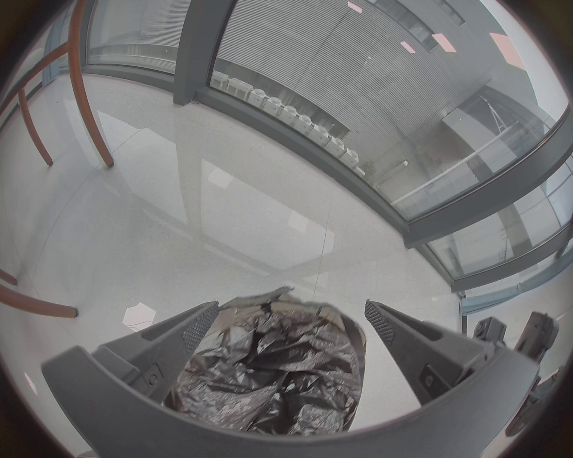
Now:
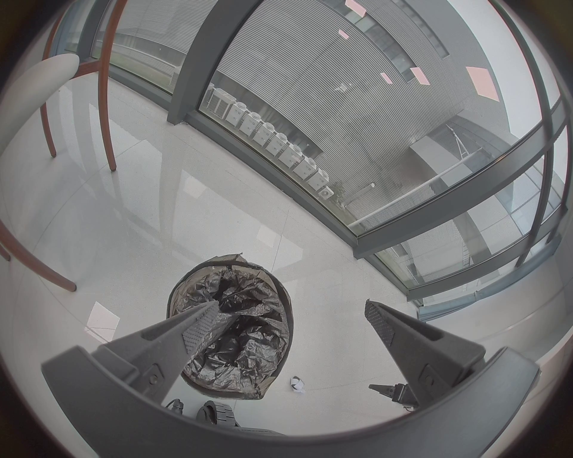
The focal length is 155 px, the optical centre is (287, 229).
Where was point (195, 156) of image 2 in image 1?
[209, 135]
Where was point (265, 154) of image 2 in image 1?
[294, 129]
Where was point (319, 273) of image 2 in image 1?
[371, 270]
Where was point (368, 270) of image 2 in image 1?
[418, 260]
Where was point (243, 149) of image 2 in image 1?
[268, 123]
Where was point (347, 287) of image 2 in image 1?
[400, 284]
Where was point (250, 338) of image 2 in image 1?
[303, 400]
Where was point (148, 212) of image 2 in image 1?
[152, 210]
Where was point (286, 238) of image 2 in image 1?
[332, 229]
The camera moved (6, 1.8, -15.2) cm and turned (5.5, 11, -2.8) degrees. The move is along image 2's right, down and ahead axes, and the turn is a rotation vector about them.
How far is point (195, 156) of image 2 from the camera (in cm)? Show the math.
Match in image 1: (209, 135)
Lens distortion: too large to triangulate
Depth ~ 60.4 cm
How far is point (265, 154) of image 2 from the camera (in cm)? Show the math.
Match in image 1: (294, 129)
Lens distortion: too large to triangulate
Depth ~ 81.5 cm
